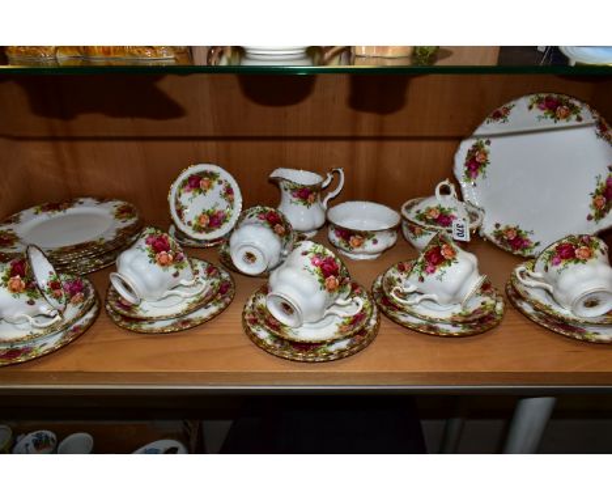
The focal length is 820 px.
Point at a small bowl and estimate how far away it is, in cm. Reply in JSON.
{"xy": [362, 229], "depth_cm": 115.3}
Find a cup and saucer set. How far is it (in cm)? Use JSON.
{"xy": [440, 292], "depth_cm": 102.2}
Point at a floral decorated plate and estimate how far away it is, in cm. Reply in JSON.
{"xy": [309, 347], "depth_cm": 97.8}
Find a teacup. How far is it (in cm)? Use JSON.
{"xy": [310, 287], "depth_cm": 98.4}
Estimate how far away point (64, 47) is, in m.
0.915
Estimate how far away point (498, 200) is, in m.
1.180
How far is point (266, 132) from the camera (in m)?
1.200
